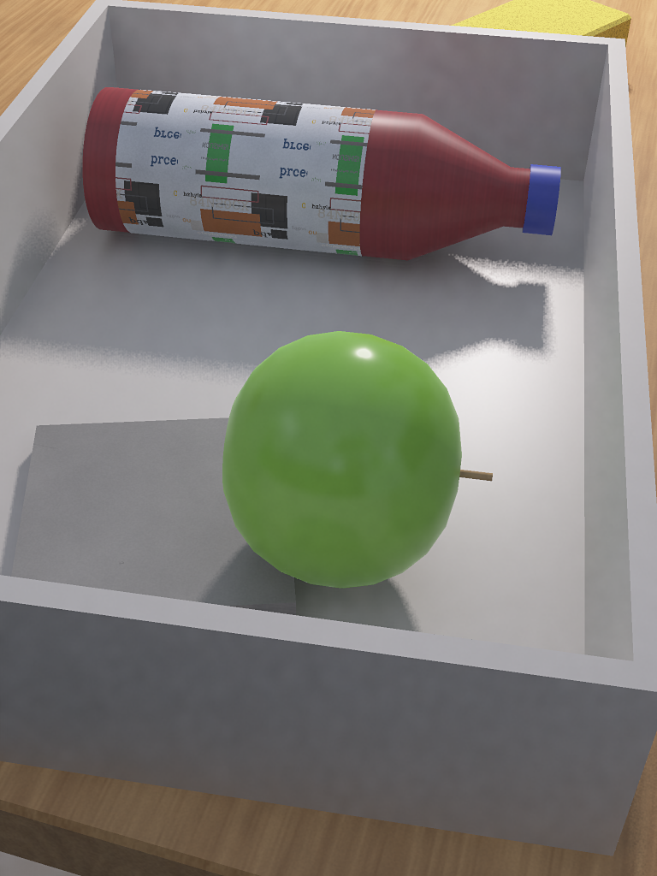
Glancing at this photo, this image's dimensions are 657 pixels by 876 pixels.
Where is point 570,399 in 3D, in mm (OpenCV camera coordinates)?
(96, -15, 462)

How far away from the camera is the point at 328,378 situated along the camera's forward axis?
33.5 cm

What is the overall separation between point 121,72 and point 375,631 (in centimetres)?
40.8

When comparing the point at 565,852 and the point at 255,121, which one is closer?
the point at 565,852

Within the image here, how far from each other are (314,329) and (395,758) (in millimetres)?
231

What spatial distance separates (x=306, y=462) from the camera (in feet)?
1.078

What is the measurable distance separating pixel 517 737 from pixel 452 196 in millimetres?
273

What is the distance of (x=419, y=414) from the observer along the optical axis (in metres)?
0.337

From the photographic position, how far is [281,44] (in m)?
0.571

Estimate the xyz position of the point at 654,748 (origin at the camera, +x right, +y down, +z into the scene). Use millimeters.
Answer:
(97, 93, 346)

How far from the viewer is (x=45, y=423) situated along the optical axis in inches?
17.61

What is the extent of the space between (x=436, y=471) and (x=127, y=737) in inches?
4.54

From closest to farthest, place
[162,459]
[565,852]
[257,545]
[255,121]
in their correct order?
[565,852], [257,545], [162,459], [255,121]

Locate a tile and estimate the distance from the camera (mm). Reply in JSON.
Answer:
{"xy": [141, 516], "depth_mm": 399}

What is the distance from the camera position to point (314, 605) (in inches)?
15.02

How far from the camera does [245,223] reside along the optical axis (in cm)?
51.1

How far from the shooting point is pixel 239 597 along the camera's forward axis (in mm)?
372

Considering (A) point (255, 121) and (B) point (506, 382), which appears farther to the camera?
(A) point (255, 121)
